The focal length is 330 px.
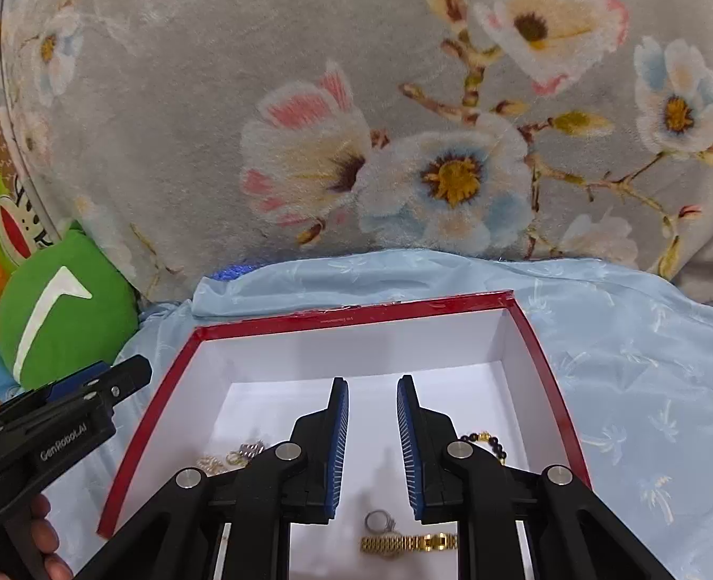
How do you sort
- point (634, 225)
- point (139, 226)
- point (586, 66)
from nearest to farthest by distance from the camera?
point (586, 66) < point (634, 225) < point (139, 226)

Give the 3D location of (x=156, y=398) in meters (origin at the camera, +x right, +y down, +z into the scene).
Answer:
(-0.184, 0.095, 0.248)

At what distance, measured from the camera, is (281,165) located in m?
0.361

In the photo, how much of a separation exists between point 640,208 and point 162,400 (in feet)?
1.899

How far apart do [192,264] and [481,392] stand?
454 mm

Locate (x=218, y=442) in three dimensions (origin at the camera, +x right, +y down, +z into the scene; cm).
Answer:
(-14.8, 15.8, 29.9)

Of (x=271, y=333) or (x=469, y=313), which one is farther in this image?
(x=271, y=333)

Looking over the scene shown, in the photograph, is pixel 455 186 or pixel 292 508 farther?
pixel 455 186

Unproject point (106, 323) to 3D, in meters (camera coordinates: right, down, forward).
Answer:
(-0.457, 0.052, 0.470)

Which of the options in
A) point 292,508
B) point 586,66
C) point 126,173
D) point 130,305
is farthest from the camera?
point 130,305

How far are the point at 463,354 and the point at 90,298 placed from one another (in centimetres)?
61.0

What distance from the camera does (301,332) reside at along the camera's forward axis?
1.024ft

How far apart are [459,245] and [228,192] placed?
0.307 m

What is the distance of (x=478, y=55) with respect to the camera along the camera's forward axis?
238 millimetres

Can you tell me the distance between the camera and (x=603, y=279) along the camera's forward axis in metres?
0.333

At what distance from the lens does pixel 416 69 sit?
264 mm

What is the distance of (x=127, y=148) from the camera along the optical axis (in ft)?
1.136

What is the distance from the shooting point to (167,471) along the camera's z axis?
0.232m

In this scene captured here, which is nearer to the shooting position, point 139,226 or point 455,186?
point 455,186

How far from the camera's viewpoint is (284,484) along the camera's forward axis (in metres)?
0.069

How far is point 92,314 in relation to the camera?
45.2 cm

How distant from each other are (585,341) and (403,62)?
0.337 m

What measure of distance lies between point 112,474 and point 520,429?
0.453 meters
